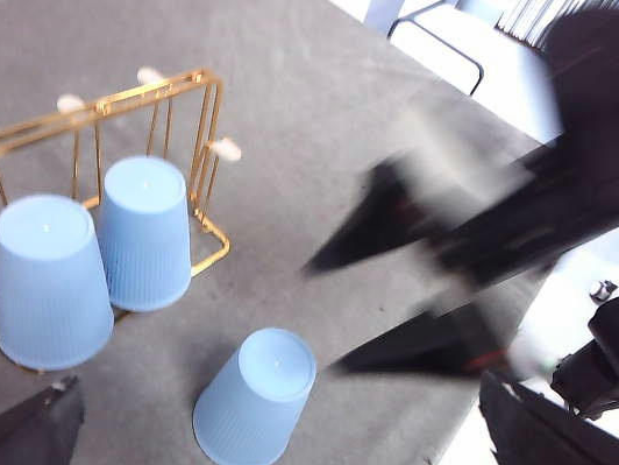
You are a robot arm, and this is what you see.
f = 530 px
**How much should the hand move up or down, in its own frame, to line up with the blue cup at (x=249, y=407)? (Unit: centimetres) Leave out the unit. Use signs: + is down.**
14.9

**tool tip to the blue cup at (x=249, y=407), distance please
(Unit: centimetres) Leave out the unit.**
25.0

